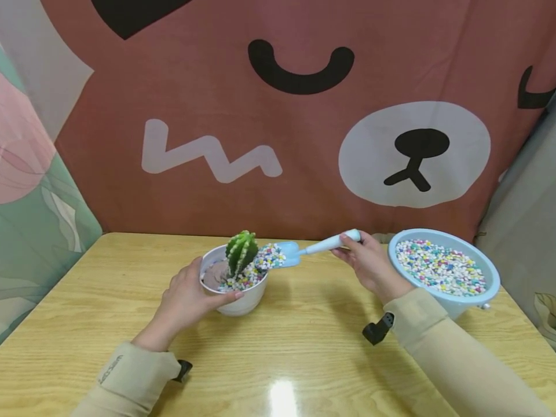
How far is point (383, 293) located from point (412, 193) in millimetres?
325

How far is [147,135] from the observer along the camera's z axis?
565 millimetres

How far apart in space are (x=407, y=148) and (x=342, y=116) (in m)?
0.161

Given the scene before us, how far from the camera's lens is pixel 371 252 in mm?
431

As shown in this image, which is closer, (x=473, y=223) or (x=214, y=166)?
(x=214, y=166)

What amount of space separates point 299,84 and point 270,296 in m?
0.471

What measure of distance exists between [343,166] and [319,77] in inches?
8.05

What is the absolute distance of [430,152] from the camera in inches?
21.73

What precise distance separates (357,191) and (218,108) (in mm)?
354

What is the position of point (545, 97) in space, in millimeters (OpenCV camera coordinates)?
(565, -260, 523)

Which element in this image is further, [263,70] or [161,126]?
[161,126]

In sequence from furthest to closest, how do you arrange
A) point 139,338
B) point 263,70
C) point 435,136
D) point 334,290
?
point 334,290 > point 435,136 > point 263,70 > point 139,338

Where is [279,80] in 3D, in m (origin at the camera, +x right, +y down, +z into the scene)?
(0.003, -0.254, 0.490)

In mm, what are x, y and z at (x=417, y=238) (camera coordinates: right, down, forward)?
(298, 72, 557)

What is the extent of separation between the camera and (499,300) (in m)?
0.582

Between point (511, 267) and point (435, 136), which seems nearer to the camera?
point (435, 136)

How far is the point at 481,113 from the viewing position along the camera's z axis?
49.7 cm

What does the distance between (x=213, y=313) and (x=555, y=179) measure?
29.44 inches

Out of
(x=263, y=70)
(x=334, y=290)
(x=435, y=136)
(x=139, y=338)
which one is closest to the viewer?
(x=139, y=338)

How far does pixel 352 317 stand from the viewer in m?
0.542

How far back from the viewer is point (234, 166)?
1.960 feet

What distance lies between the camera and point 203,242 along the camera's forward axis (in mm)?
734

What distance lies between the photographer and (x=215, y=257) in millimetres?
560
